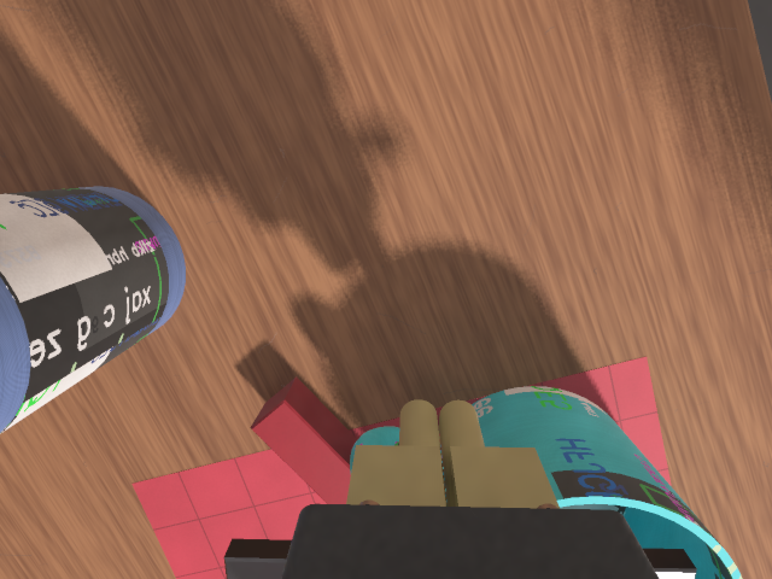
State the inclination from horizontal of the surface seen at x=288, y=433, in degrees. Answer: 0
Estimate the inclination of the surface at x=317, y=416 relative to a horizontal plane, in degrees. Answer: 90
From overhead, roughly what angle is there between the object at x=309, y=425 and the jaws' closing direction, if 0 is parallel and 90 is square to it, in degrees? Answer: 49
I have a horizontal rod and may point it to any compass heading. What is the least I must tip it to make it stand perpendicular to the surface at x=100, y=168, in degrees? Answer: 90
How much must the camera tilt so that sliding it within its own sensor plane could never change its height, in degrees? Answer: 15
